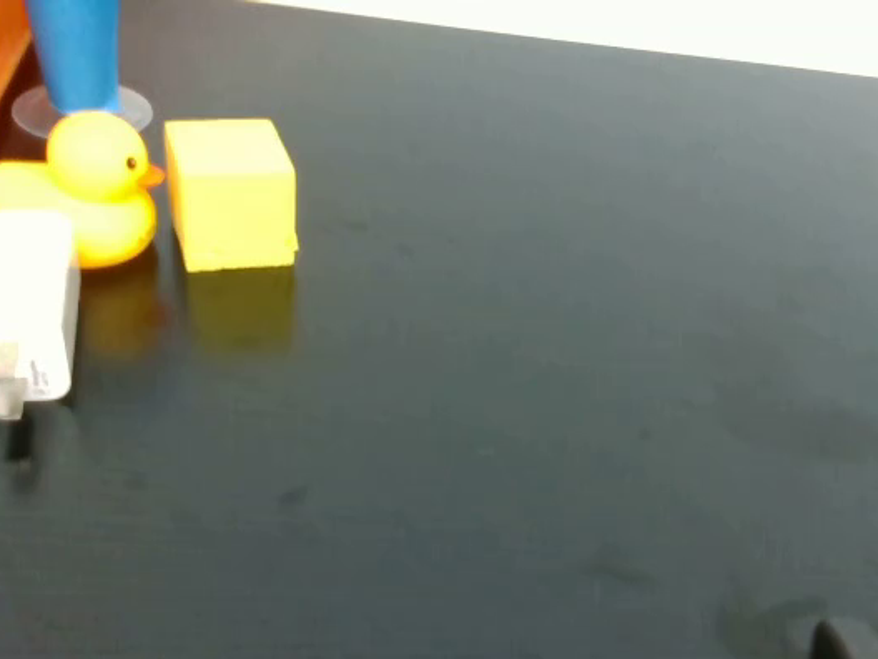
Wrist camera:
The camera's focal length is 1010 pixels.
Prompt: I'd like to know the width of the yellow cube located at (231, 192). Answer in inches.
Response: 1.6 in

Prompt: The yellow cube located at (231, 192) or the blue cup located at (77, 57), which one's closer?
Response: the yellow cube

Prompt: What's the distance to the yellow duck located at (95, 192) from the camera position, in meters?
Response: 0.322 m

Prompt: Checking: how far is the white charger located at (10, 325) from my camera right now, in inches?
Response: 10.6 in

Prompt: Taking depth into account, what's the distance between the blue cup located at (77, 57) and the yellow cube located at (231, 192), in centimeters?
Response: 10.9 cm

